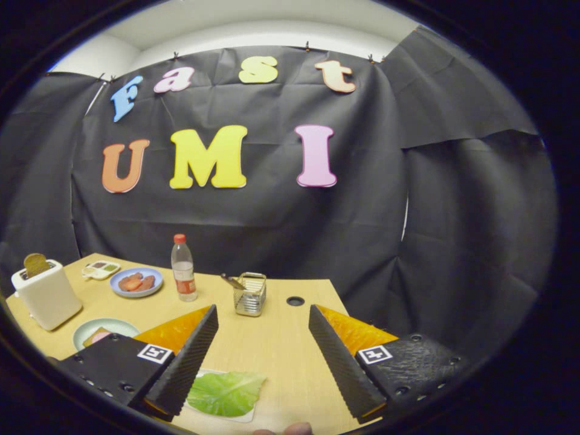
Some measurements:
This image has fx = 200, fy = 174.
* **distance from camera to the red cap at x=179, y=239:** 46 centimeters
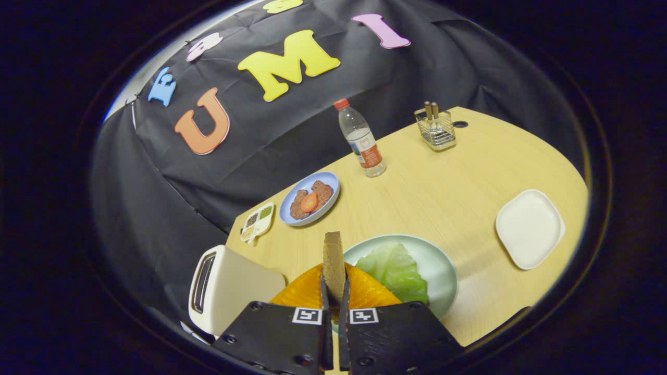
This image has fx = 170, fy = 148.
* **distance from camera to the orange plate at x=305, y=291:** 9 centimeters
